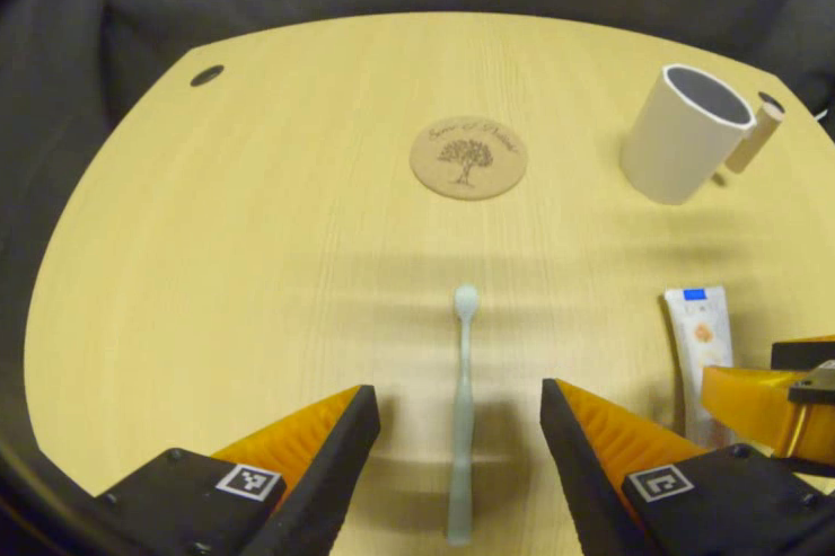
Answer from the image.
If the white cup at (696, 117) and the white toothbrush at (466, 296) are sorted by x with reverse=True, which ends up last, the white cup at (696, 117) or the white toothbrush at (466, 296)?
the white toothbrush
If the camera panned right, would the white cup at (696, 117)'s distance from the centre of the view grow?
no
After a 90-degree counterclockwise rotation of the image, is the white toothpaste tube at (696, 303) positioned below or above the white toothbrush at (466, 296)?
above
Using screen coordinates where y increases downward, is the dy needed to move a cursor from the white toothbrush at (466, 296) to the white cup at (696, 117) negative or positive?
negative
